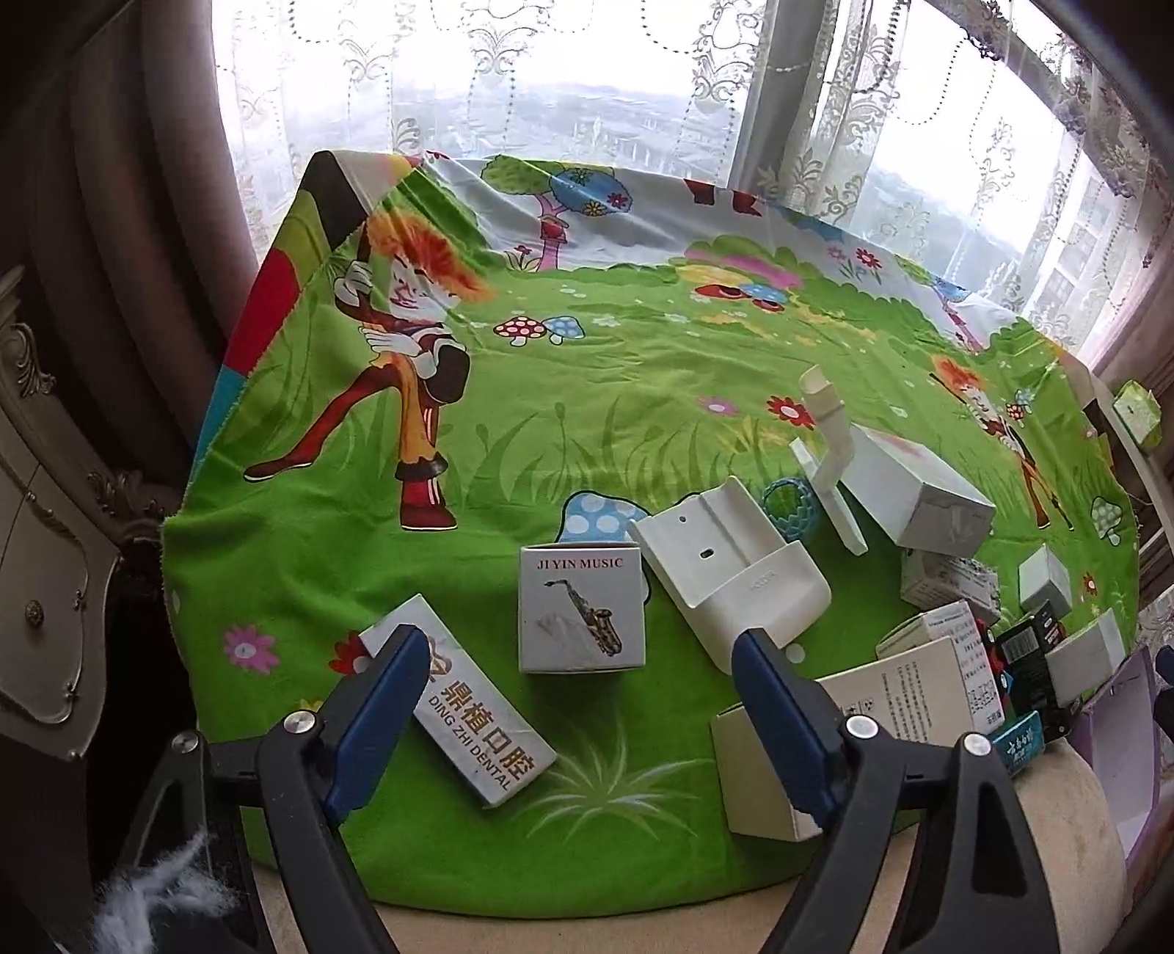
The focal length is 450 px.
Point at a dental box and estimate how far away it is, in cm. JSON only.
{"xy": [470, 716], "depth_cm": 14.1}
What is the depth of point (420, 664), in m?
0.105
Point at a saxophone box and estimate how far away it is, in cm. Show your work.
Position in the image: (582, 607)
Edges: (579, 543), (582, 672)
Span in pixels = sqrt((582 - 579)^2 + (672 - 543)^2) = 129 px
True span ≈ 4.1 cm
Distance = focal length * true span / span in pixels = 450 * 4.1 / 129 = 14.3 cm
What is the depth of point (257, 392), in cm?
17.0
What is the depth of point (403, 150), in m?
0.375
